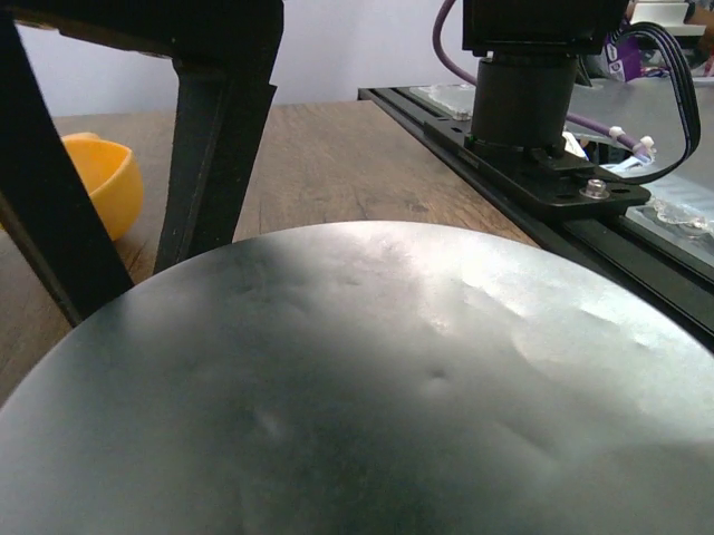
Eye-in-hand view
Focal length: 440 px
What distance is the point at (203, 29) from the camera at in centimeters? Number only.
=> 7.2
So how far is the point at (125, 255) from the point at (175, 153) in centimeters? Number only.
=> 14.7
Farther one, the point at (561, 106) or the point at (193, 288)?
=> point at (561, 106)
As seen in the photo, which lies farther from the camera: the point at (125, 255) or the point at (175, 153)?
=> point at (125, 255)
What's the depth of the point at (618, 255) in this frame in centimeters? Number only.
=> 20.1
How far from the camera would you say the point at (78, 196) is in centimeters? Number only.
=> 6.1
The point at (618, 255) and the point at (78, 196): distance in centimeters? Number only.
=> 21.2
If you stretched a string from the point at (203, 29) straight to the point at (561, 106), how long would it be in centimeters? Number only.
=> 26.8
